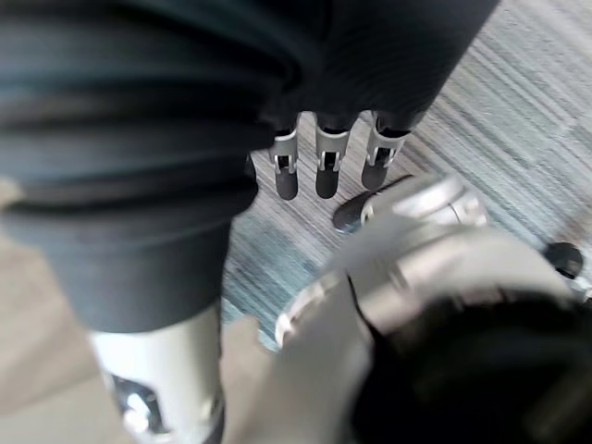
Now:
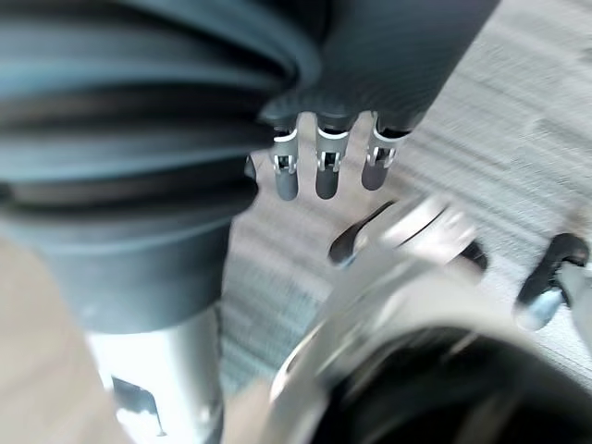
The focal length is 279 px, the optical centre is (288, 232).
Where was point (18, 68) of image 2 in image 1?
on the gripper
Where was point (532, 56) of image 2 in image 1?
[582, 61]
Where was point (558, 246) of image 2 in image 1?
[555, 254]
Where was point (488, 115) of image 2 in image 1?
[527, 109]
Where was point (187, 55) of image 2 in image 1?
on the gripper
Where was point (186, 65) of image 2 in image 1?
on the gripper
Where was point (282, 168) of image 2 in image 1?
on the gripper
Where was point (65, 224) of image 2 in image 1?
on the gripper
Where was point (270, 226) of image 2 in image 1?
hidden
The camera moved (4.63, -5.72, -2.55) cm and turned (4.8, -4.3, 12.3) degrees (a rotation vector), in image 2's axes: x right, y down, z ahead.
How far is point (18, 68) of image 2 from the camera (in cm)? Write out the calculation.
In image 1: it moves with the camera, so can't triangulate
Depth by eye ≈ 3.9 cm
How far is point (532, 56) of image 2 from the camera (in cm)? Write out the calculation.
In image 1: (582, 61)
Lens distortion: too large to triangulate
Depth by eye ≈ 48.9 cm
